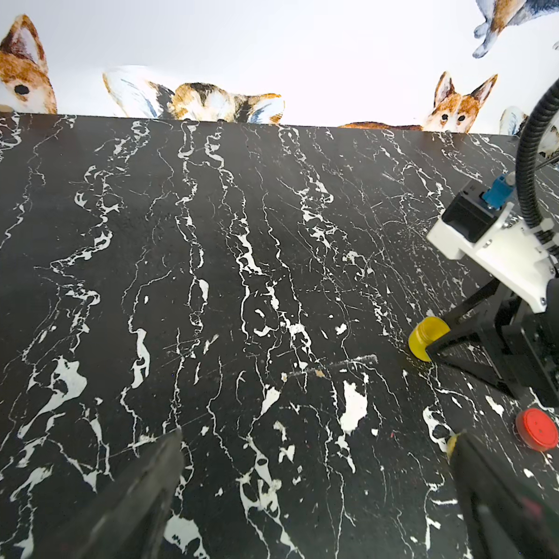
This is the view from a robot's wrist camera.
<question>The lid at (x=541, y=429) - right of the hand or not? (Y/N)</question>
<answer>Y.</answer>
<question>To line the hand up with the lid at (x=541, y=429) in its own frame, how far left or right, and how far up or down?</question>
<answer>Right: 8.0 inches, then down: 6.4 inches.</answer>
